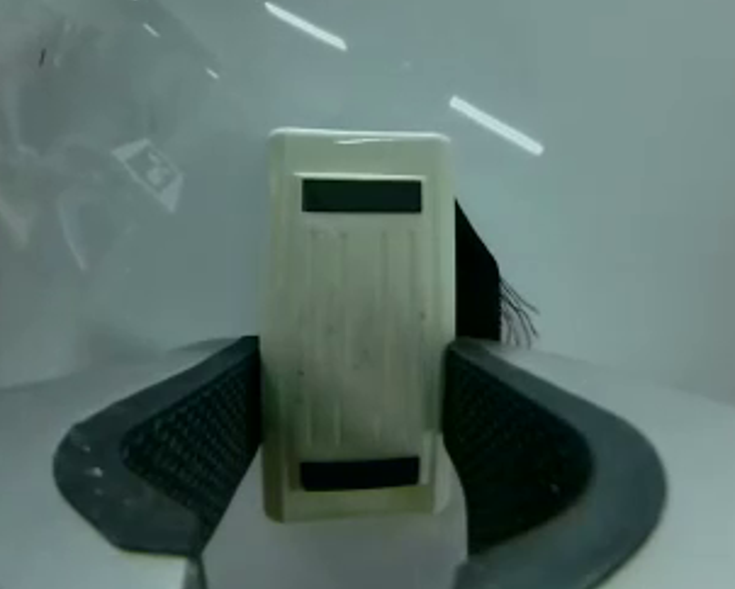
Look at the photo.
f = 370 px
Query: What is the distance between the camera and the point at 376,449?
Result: 0.108 m from the camera.
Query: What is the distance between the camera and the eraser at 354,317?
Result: 0.099 m from the camera.
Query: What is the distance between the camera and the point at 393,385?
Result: 0.104 m from the camera.
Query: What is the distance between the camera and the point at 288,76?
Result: 0.134 m from the camera.
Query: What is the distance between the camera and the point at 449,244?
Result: 0.098 m from the camera.
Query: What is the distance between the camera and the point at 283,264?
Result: 0.094 m from the camera.
